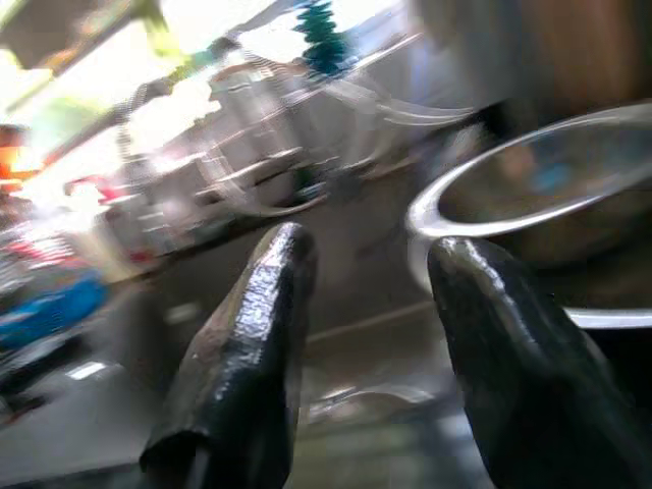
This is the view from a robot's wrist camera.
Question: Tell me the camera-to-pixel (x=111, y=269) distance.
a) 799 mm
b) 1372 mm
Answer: a) 799 mm

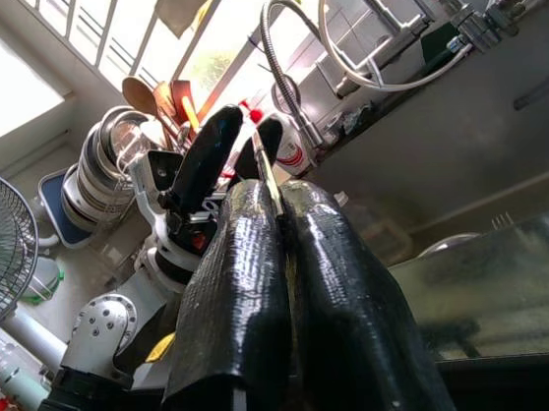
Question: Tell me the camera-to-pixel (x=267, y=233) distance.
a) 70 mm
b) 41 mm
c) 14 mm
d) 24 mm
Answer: a) 70 mm

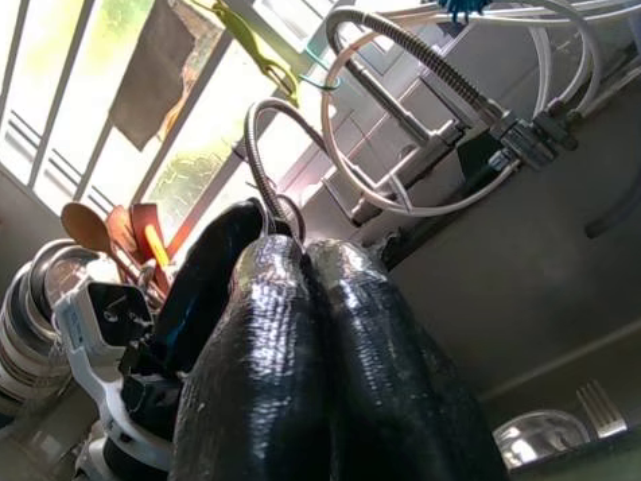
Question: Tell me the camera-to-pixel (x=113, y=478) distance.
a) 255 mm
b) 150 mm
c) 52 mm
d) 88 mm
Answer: a) 255 mm

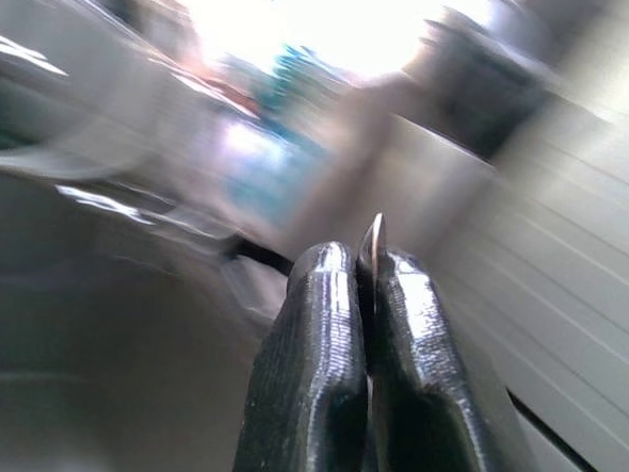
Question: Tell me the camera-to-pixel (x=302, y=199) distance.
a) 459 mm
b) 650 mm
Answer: a) 459 mm

